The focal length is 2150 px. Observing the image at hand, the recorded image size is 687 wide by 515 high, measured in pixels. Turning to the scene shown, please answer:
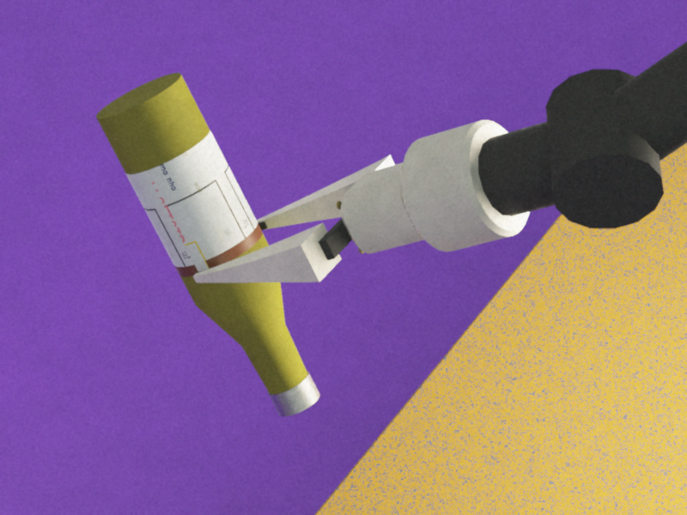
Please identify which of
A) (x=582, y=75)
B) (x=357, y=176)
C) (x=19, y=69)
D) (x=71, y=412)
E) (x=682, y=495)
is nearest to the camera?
(x=582, y=75)

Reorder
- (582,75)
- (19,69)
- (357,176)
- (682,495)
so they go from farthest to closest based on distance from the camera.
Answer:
1. (19,69)
2. (682,495)
3. (357,176)
4. (582,75)

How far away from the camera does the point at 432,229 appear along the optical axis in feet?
4.117

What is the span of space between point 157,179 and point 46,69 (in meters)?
1.595

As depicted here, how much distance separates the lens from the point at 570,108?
1.204 metres

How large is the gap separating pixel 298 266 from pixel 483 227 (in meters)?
0.117

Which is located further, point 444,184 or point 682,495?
point 682,495

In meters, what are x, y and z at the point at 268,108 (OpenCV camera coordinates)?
(-0.099, -0.197, 2.851)

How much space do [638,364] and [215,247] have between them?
0.552 meters

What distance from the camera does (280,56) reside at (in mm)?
2916

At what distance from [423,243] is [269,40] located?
41.8 centimetres

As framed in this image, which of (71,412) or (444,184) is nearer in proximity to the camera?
(444,184)

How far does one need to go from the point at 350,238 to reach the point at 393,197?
0.047 metres

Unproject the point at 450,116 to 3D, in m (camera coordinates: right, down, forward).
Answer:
(0.141, -0.187, 2.844)

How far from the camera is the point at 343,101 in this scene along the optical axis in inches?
112.61

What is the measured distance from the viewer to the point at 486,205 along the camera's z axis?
1.237 metres

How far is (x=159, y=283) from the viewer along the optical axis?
8.694ft

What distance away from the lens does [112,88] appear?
2872mm

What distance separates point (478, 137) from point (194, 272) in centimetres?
22.2

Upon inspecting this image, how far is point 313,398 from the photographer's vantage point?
1406 mm

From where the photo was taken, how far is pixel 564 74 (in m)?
2.898

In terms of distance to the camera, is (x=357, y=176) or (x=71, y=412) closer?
(x=357, y=176)

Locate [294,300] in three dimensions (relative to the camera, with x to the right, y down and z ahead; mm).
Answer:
(-60, 53, 2634)
